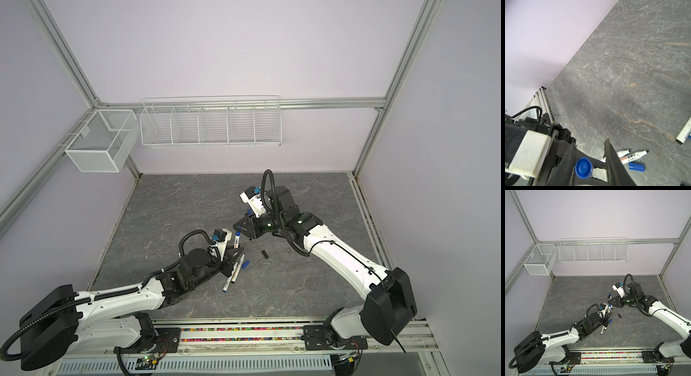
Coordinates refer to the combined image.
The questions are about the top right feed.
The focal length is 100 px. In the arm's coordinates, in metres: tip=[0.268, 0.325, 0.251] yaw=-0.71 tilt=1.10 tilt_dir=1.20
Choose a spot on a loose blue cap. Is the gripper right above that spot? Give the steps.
Loose blue cap: at (636, 167)
Spot straight below the gripper: (639, 152)
Gap right in the image ≈ -0.014 m
Gap up in the image ≈ -0.029 m
Image right, in the arm's axes = (cos(yaw), sin(yaw)) = (cos(-0.71), sin(-0.71)) = (0.758, -0.652)
Image up, in the arm's axes = (-sin(yaw), cos(yaw)) = (0.652, 0.758)
Move = gap right × image right + gap up × image up = -0.014 × (0.758, -0.652) + (-0.029) × (0.652, 0.758) = (-0.030, -0.013) m
New position = tip + move = (0.268, 0.325) + (-0.030, -0.013) = (0.238, 0.312) m
Distance to move = √((-0.030)² + (-0.013)²) = 0.033 m
Lined up (within 0.02 m)? 0.033 ≥ 0.02, so no
